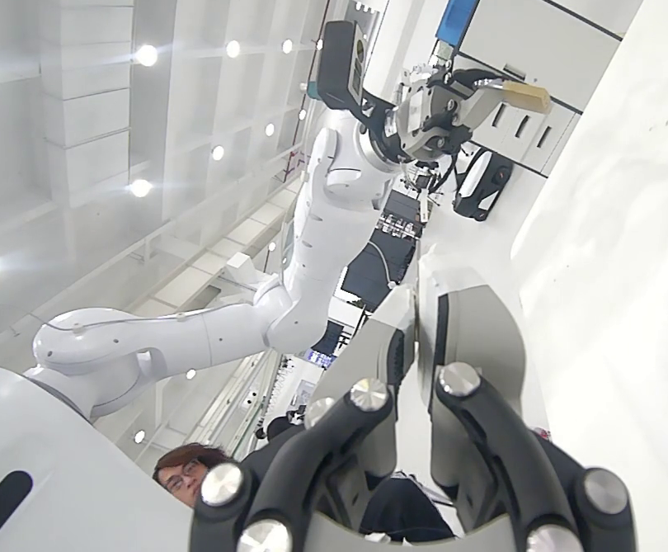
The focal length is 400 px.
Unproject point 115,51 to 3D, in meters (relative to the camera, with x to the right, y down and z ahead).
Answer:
(-1.802, -1.865, 3.491)

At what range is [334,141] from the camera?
0.487 meters

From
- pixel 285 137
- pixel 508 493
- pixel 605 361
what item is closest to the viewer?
pixel 508 493

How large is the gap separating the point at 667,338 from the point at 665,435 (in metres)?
0.061

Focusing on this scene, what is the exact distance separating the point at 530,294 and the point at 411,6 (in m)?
6.201

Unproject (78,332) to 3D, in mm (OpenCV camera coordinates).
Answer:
(-325, 72, 546)

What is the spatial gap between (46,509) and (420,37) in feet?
20.816

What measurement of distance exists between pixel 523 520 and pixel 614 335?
0.281m

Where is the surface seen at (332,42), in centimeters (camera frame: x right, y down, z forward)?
(0.0, -19.4, 33.1)

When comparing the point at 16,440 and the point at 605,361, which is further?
the point at 16,440

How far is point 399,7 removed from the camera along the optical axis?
537.0 centimetres

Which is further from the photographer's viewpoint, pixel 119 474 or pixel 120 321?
pixel 120 321

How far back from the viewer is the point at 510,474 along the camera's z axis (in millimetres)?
64

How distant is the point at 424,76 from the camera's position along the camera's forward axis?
14.39 inches

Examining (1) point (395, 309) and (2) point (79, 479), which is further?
(2) point (79, 479)

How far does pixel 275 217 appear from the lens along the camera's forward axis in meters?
6.247

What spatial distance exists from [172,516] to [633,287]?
49.5 cm

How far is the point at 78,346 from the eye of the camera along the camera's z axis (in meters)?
0.534

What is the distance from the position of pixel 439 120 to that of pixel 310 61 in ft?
21.396

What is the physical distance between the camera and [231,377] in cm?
534.5

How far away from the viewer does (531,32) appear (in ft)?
4.946

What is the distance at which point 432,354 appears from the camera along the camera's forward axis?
0.104 m

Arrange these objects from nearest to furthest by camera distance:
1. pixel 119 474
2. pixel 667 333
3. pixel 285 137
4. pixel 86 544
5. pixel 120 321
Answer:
pixel 667 333, pixel 86 544, pixel 119 474, pixel 120 321, pixel 285 137
